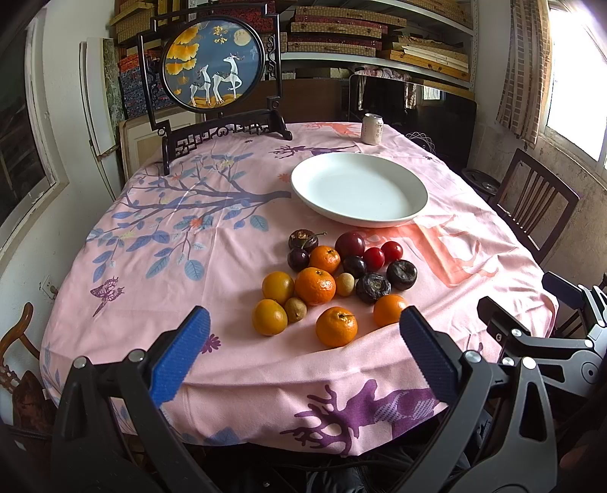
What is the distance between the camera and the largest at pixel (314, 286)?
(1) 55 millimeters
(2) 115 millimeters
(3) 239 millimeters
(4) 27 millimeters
(3)
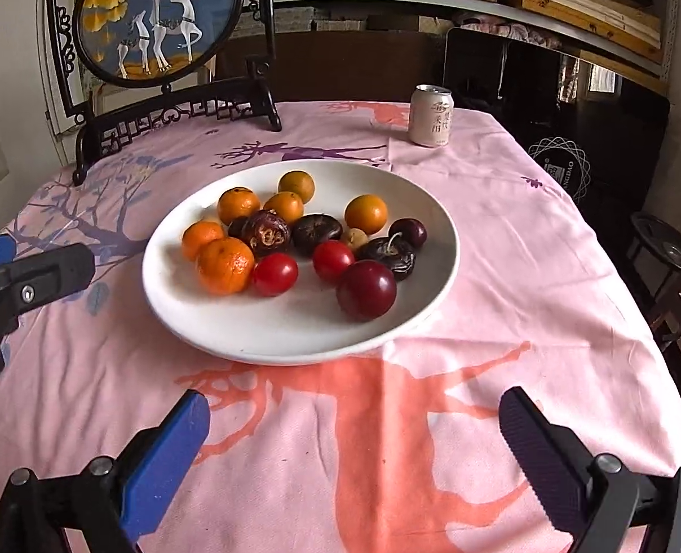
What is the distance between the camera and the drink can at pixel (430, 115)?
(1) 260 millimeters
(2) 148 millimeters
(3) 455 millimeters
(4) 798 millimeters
(3)
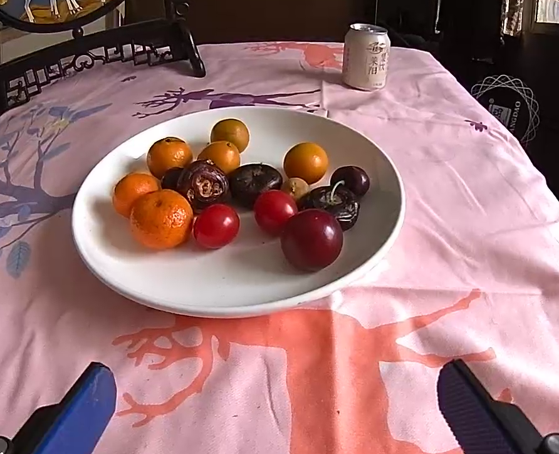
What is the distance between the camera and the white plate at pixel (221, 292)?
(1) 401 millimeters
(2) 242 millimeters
(2)
